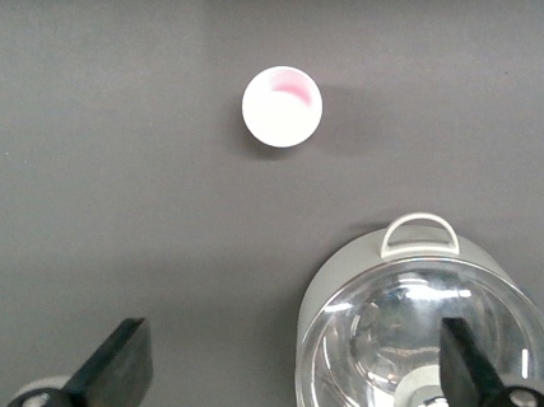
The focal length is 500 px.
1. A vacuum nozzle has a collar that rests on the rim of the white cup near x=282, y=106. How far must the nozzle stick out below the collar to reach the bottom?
2.6 inches.
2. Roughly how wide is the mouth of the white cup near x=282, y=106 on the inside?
2.7 inches.
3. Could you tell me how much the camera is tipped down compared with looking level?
79 degrees.
